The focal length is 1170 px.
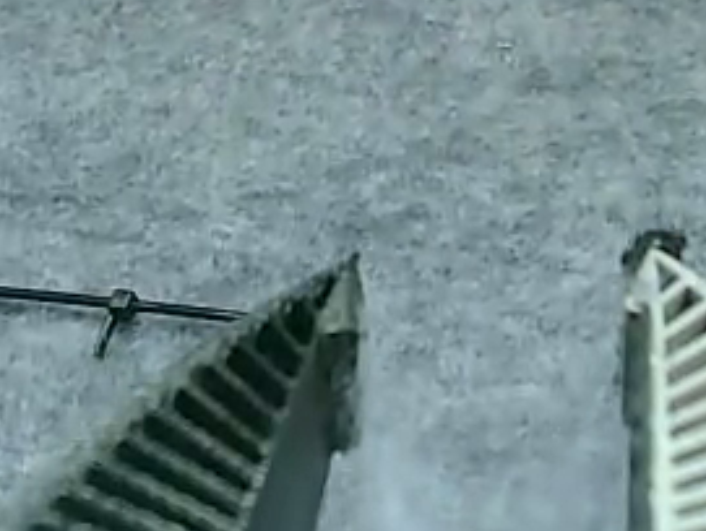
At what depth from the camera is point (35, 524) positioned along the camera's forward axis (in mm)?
93

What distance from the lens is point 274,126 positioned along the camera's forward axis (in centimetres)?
23.9

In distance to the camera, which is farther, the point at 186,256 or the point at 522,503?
the point at 186,256

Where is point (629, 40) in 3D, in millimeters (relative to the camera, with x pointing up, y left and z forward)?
(45, -55, 230)

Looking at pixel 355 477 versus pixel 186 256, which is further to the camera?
pixel 186 256

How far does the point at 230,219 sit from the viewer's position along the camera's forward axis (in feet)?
0.762

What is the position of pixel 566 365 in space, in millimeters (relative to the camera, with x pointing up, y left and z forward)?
(-17, -37, 207)

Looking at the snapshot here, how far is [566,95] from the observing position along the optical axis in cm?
22.8

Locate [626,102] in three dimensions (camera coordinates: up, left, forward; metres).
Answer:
(0.031, -0.053, 0.225)

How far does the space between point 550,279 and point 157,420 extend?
120mm

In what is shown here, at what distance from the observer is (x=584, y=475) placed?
20.0 centimetres

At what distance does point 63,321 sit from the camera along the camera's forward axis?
0.231 m

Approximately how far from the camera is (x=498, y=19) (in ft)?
0.781

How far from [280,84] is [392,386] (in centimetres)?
7.0

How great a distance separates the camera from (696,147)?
0.219 meters

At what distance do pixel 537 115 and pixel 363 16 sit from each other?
0.045m

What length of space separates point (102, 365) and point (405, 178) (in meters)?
0.067

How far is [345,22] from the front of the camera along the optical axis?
0.246 metres

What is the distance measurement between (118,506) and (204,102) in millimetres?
158
